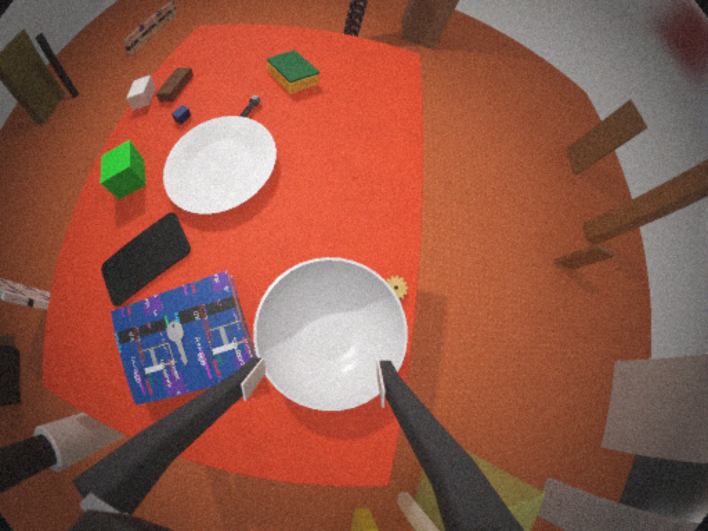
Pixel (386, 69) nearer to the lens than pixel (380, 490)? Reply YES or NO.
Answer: YES
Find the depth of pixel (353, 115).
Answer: 16.9 inches
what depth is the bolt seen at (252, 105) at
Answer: 15.1 inches
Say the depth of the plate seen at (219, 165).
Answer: 14.0 inches
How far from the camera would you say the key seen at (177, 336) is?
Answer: 10.5 inches
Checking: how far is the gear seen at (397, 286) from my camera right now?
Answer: 14.1 inches
